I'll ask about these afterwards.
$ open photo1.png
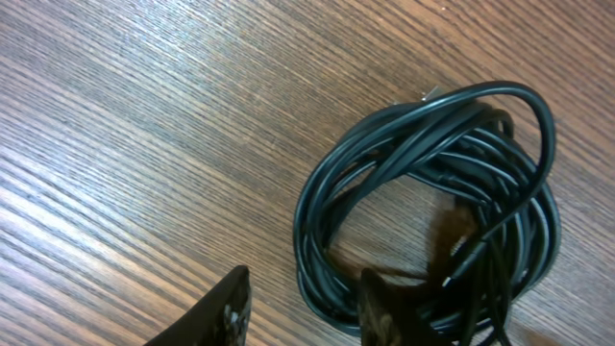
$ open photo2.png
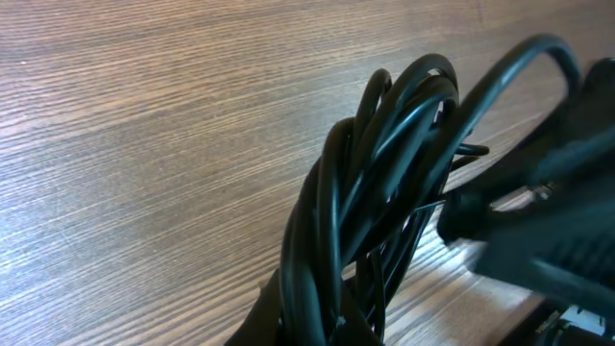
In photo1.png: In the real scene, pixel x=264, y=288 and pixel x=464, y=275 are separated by 83 millimetres, point to point.
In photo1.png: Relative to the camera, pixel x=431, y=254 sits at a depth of 134 millimetres.
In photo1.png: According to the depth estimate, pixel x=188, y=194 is 127 millimetres from the camera.
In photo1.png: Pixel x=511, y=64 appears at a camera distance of 122 millimetres.
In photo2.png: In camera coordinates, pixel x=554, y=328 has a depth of 354 millimetres.
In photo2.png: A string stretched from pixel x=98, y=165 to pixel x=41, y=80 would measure 61 millimetres.
